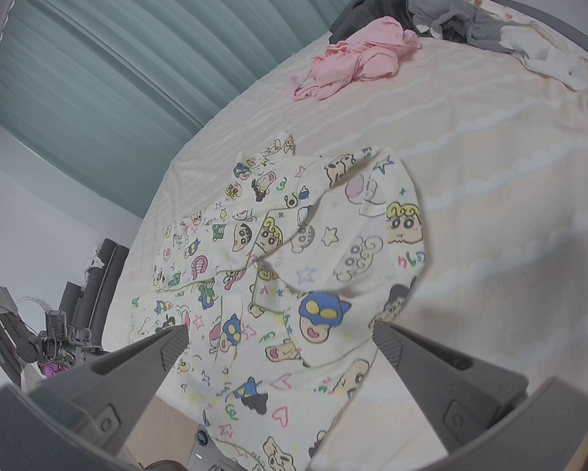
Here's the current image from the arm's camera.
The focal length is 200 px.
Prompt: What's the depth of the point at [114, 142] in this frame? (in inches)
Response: That's 49.5in.

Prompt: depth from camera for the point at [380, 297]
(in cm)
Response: It's about 13.5cm away.

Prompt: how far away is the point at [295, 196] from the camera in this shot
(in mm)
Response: It's 264mm away.

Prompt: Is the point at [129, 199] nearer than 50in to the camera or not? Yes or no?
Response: No

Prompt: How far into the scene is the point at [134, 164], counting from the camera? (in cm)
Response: Approximately 149.9cm.

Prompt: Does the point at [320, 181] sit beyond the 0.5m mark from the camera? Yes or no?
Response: No

